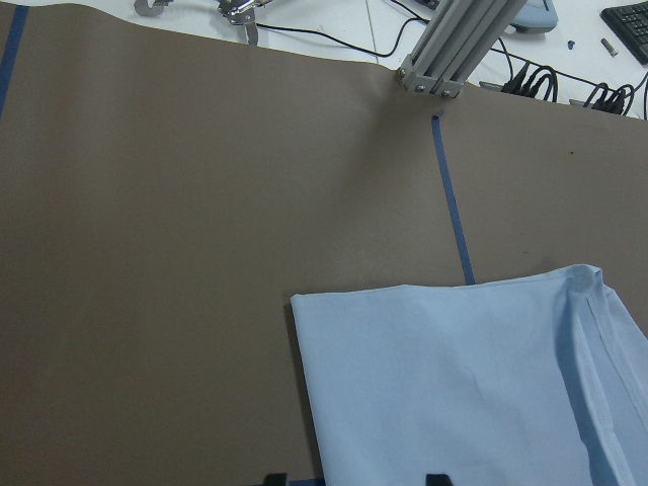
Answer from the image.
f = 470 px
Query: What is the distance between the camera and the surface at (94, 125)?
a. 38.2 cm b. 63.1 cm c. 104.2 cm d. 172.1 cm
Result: a.
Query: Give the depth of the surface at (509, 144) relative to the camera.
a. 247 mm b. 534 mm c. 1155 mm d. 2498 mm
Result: b.
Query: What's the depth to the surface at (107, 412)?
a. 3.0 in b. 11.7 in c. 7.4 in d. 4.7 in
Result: b.
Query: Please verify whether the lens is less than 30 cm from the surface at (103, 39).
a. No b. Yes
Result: a.
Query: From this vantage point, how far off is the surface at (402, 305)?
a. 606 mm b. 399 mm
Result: b.
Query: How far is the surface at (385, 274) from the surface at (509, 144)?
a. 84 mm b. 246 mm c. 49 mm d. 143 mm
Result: b.
